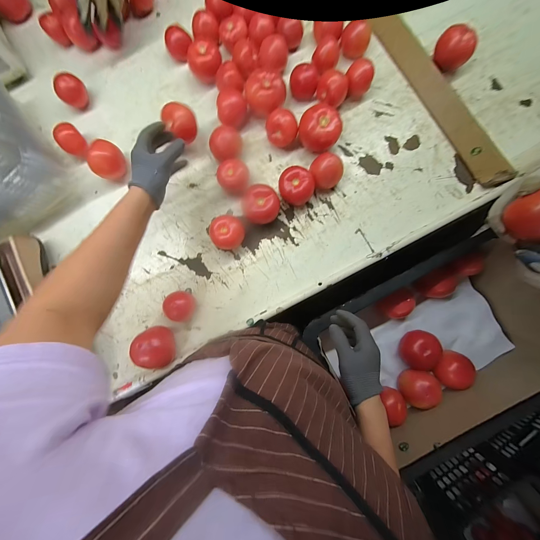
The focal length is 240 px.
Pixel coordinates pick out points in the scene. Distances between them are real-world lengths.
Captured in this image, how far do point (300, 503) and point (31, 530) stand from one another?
0.406ft

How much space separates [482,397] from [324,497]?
74.3cm

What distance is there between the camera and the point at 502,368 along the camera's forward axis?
0.594m

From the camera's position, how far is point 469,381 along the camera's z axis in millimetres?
530

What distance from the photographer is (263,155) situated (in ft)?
1.778

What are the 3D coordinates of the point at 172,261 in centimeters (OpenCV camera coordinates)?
(-21.5, -1.9, 52.7)

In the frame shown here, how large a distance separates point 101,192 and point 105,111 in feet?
0.637

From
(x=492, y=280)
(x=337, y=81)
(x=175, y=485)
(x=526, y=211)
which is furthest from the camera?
(x=492, y=280)

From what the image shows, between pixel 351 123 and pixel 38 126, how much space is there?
2.272ft

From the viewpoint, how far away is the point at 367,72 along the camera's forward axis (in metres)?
0.506

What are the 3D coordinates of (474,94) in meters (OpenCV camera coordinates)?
(0.472, -0.405, 0.551)

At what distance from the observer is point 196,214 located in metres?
0.539

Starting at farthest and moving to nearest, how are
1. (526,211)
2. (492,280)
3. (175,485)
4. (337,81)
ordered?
1. (492,280)
2. (337,81)
3. (526,211)
4. (175,485)

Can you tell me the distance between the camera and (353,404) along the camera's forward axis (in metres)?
0.334

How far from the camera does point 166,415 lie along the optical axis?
15.6cm

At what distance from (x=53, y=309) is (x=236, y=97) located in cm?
49.9

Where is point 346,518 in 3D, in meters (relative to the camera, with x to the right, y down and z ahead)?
(0.048, 0.156, 0.149)

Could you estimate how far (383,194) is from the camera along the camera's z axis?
0.527 metres

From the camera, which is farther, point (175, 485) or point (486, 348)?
point (486, 348)

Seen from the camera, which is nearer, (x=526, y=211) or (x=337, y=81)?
(x=526, y=211)

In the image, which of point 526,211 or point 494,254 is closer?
point 526,211

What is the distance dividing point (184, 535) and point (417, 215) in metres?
0.594

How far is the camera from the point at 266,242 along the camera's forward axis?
1.718ft
